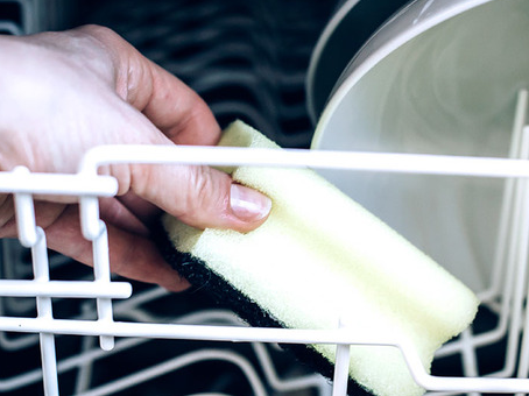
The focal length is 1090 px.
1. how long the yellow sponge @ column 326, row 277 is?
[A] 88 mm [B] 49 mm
A
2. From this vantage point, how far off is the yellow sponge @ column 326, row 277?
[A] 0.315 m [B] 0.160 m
A
